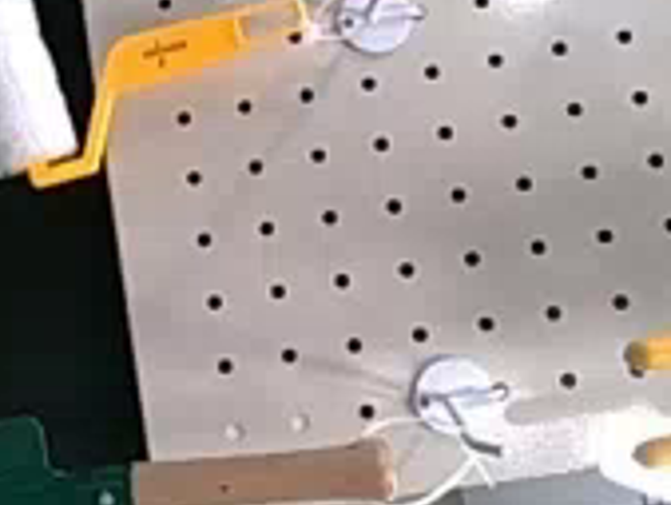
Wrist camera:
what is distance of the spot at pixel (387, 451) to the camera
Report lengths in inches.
~11.9 inches
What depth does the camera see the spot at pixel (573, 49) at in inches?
~16.3 inches
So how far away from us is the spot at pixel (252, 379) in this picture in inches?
~15.3 inches
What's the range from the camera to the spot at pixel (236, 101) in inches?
~15.7 inches
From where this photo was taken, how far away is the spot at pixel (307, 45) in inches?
~15.9 inches
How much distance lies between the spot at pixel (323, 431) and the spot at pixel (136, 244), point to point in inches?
~4.6 inches
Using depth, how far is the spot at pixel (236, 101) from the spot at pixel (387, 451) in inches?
~7.1 inches
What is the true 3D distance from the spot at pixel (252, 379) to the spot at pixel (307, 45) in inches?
~6.2 inches
